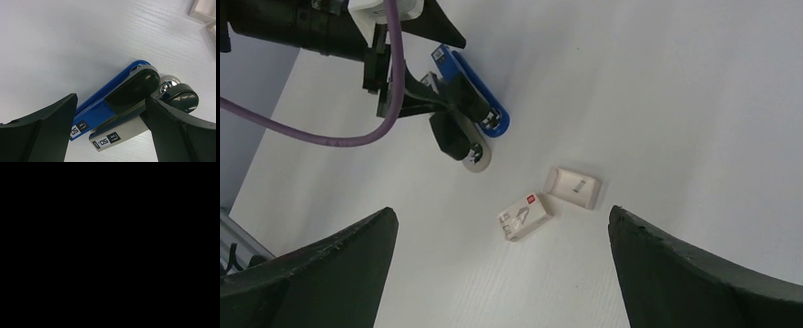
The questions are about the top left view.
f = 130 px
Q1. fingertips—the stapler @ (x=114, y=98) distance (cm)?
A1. It's 0.5 cm.

